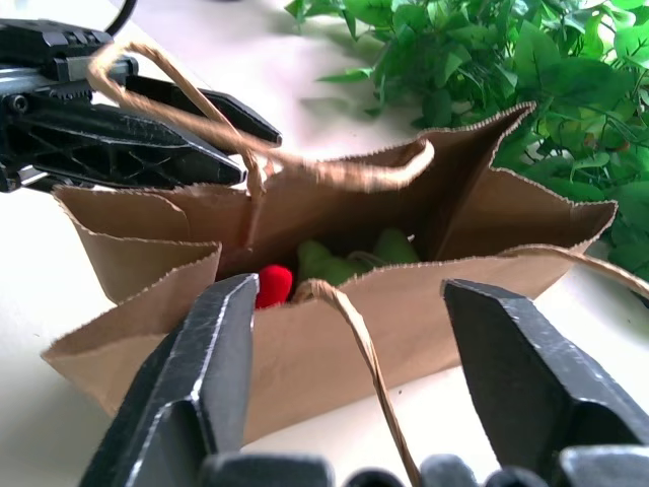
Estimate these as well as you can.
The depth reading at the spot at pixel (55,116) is 0.131 m.
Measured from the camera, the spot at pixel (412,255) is 0.233 m away.
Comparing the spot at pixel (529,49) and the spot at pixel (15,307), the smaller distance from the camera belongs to the spot at pixel (15,307).
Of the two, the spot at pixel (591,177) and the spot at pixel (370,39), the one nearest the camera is the spot at pixel (591,177).
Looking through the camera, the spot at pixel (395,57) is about 0.442 m away.
